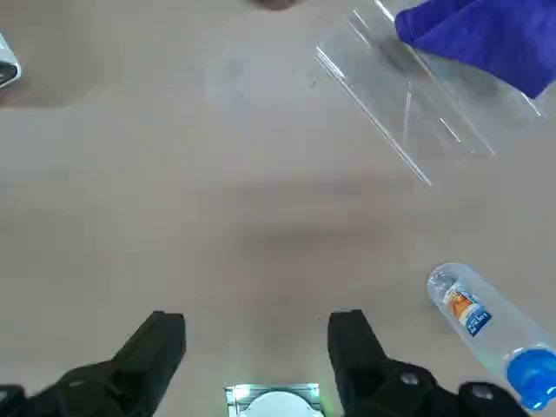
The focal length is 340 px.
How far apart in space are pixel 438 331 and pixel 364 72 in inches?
19.65

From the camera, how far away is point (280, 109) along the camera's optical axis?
1.812ft

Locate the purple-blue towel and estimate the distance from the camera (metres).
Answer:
(486, 35), 0.399 metres

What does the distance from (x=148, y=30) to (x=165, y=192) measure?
262mm

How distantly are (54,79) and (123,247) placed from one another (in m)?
0.31

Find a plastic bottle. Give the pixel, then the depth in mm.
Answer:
(482,321), 466 mm

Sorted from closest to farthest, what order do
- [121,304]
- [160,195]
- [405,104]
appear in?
[405,104] < [160,195] < [121,304]

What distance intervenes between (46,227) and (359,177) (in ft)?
1.91

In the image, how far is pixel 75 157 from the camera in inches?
23.10

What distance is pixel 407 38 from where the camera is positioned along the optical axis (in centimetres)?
42.9

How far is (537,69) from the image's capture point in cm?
39.5

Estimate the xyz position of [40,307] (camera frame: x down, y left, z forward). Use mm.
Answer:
(191, 482, 667)

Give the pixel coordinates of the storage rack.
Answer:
[408, 104]

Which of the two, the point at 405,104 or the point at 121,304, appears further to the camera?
the point at 121,304

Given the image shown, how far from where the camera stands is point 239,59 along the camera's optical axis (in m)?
0.53

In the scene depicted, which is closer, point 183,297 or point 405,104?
point 405,104

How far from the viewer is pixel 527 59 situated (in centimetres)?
39.4

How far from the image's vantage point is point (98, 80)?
21.67 inches

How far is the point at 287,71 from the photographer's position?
53.7cm

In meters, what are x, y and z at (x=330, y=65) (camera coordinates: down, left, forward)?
(-0.233, -0.079, 0.531)
